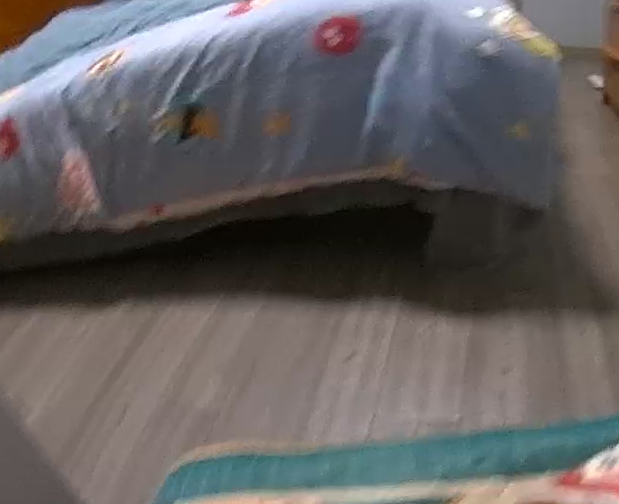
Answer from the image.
the surface at x=76, y=126 further than 50 cm from cam
Return a boolean. True
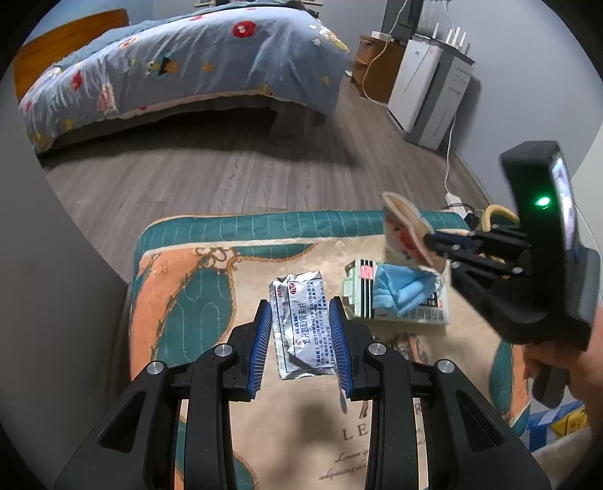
the surface at x=311, y=437 further than 30 cm from cam
Return a boolean. False
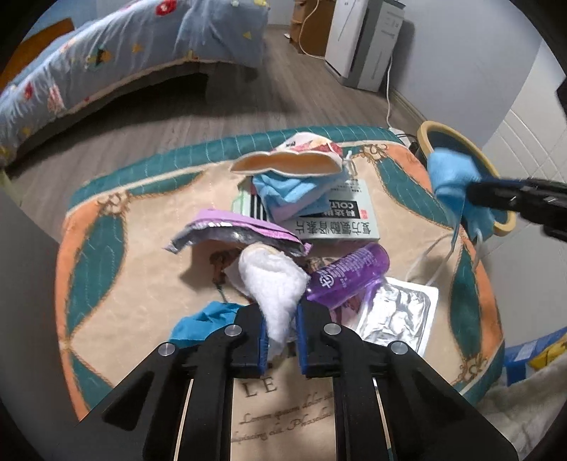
the surface at x=226, y=231 further than 7.1 cm from cam
Return a boolean. True
